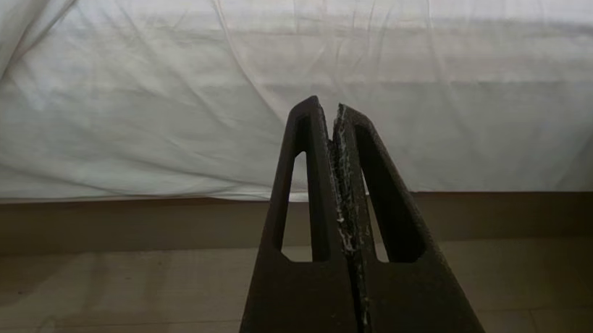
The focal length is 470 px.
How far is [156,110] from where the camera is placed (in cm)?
43.4

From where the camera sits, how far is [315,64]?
0.402 m

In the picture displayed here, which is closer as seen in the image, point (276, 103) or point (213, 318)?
point (276, 103)

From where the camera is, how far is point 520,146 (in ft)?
1.559

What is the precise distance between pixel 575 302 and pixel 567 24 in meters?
0.590

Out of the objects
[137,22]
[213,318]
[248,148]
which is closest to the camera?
[137,22]

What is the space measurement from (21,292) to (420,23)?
79.4 cm

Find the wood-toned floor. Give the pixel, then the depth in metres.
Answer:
[122, 283], 0.819 metres

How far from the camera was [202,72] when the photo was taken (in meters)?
0.408

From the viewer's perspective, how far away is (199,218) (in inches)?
31.99

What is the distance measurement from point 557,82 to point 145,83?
0.369 meters

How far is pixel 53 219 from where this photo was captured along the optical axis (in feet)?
2.542

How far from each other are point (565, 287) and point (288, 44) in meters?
0.700

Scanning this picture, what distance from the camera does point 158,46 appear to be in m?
0.395

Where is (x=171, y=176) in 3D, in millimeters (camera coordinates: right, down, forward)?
(-135, 11, 504)

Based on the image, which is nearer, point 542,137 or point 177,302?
point 542,137

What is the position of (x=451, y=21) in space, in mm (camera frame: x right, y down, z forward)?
(128, -121, 383)

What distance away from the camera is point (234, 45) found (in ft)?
1.290
